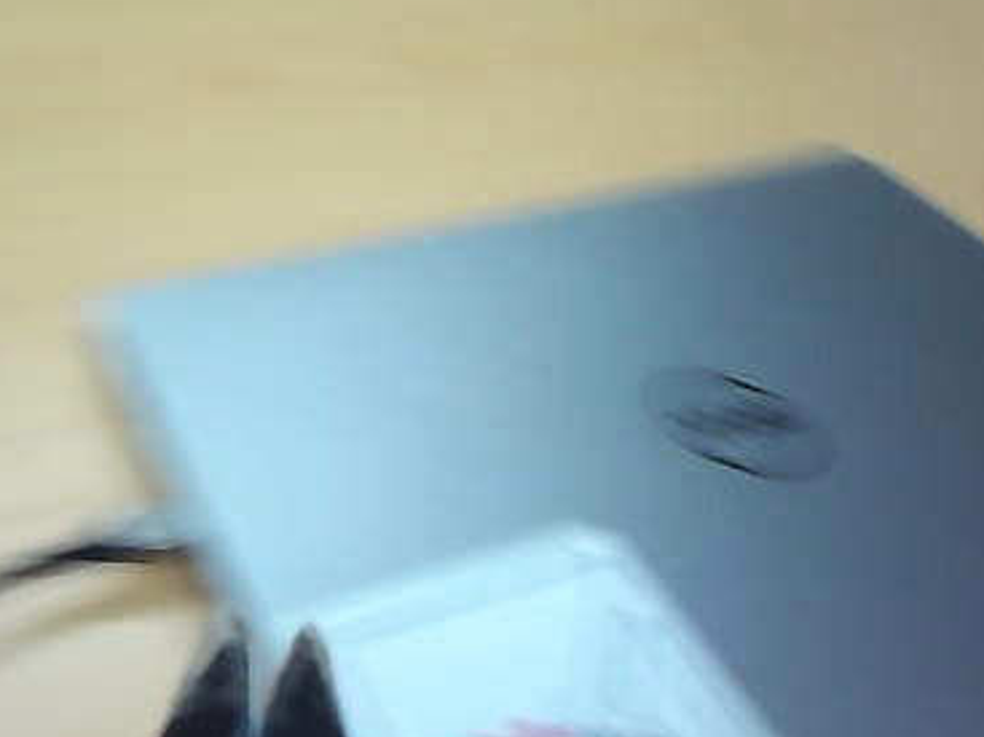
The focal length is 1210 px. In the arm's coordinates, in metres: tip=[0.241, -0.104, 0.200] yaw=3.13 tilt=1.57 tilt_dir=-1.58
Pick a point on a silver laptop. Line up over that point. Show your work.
Silver laptop: pixel (923, 499)
Spot straight below the gripper: below the picture
Offset right in the picture ≈ 0.169 m
Offset up in the picture ≈ 0.195 m
Picture right, in the arm's axes = (cos(yaw), sin(yaw)) = (cos(3.13), sin(3.13)) = (-1.000, 0.012)
Picture up, in the arm's axes = (-sin(yaw), cos(yaw)) = (-0.012, -1.000)
Move = offset right × picture right + offset up × picture up = 0.169 × (-1.000, 0.012) + 0.195 × (-0.012, -1.000) = (-0.171, -0.193) m
Goal = tip + move = (0.241, -0.104) + (-0.171, -0.193) = (0.070, -0.297) m
Distance to move = √((-0.171)² + (-0.193)²) = 0.258 m
Already lined up (within 0.02 m)? 0.258 ≥ 0.02, so no
